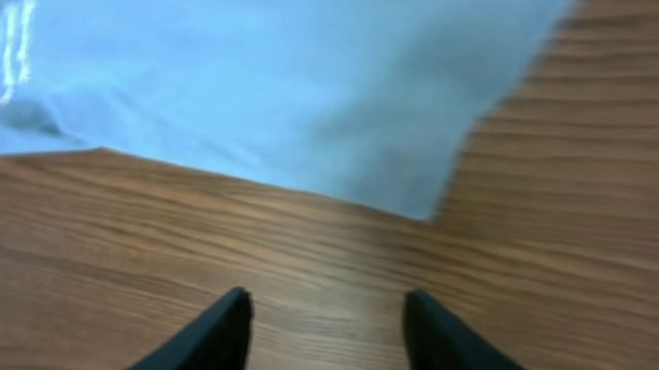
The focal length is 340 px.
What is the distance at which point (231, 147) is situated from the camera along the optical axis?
206 millimetres

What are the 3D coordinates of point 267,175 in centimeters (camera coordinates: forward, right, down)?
(20.6, -3.7, -0.5)

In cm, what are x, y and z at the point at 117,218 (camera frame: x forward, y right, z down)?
(23.4, -14.7, 2.5)

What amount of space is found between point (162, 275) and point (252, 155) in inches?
4.56

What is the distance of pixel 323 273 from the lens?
0.214 meters

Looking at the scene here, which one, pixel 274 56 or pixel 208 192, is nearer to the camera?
pixel 274 56

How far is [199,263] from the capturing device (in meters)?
0.230

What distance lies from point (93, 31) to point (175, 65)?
5.8cm

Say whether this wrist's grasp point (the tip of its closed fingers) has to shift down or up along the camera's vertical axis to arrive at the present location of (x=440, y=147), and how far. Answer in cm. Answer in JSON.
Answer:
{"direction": "up", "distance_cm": 5.5}

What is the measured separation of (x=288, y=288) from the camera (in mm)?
222

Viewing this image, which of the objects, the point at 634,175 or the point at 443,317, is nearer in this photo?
the point at 443,317

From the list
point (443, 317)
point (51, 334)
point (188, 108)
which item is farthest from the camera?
point (51, 334)

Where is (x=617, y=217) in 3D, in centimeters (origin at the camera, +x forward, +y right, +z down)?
(17.5, 15.4, 1.8)

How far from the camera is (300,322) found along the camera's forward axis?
0.742 ft

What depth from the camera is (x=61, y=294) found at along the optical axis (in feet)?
0.854

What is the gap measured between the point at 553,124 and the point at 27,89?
325 mm

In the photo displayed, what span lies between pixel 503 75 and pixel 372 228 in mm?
109

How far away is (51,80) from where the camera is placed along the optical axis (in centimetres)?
21.9

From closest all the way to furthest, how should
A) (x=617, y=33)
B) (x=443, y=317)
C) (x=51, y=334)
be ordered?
(x=443, y=317) < (x=617, y=33) < (x=51, y=334)

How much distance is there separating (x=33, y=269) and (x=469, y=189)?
0.325m

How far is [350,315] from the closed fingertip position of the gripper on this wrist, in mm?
134

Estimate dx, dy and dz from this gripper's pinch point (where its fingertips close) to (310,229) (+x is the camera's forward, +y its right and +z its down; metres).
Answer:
(0.114, -0.010, -0.006)

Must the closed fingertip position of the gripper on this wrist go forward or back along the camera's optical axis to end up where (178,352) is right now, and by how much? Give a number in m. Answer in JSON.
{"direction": "back", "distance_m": 0.036}

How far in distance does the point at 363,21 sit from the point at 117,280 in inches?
9.71

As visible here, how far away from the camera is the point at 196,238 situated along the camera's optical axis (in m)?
0.226

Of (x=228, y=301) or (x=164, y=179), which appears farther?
(x=164, y=179)

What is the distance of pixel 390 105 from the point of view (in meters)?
0.183
